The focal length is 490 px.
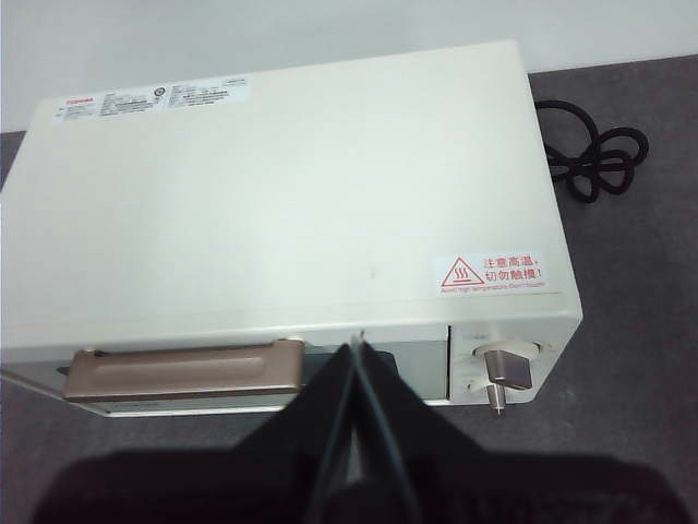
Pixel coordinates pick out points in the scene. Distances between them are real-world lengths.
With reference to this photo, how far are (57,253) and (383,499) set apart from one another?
0.28m

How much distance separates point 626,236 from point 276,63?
16.63 inches

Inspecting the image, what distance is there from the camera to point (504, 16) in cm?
53.3

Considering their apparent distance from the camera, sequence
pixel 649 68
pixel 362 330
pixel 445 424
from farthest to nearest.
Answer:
1. pixel 649 68
2. pixel 362 330
3. pixel 445 424

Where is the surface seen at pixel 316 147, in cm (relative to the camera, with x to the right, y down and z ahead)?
(-2.6, -7.1, 30.9)

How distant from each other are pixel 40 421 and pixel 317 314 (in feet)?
1.22

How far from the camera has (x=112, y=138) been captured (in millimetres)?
339

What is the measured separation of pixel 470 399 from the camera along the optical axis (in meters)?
0.38

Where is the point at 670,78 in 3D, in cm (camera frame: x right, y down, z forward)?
(35.5, -20.7, 55.9)

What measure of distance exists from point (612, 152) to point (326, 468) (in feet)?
1.43

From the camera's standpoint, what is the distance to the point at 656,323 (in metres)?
0.43

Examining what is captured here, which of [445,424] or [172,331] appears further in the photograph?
[172,331]

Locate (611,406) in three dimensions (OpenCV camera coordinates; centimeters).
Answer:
(20.7, 11.9, 40.3)

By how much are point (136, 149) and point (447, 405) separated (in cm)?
31.3

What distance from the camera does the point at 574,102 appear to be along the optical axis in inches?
22.12

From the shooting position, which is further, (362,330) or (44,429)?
(44,429)

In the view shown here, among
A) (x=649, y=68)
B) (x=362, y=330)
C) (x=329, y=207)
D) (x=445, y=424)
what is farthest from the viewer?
(x=649, y=68)

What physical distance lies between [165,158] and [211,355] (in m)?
0.14

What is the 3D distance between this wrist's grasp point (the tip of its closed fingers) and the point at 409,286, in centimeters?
12.4

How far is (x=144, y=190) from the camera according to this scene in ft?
1.02

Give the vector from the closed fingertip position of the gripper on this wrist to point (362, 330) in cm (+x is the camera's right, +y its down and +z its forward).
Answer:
(0.3, 1.0, 11.9)

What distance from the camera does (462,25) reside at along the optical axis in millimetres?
540

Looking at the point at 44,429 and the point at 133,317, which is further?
the point at 44,429

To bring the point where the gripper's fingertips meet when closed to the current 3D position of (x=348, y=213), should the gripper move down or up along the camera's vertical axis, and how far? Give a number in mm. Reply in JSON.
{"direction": "up", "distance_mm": 53}

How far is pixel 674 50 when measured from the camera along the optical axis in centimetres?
56.7

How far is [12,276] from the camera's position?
0.960 ft

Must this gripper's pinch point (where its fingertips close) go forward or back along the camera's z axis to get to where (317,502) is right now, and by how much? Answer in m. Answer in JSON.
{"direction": "back", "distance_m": 0.059}
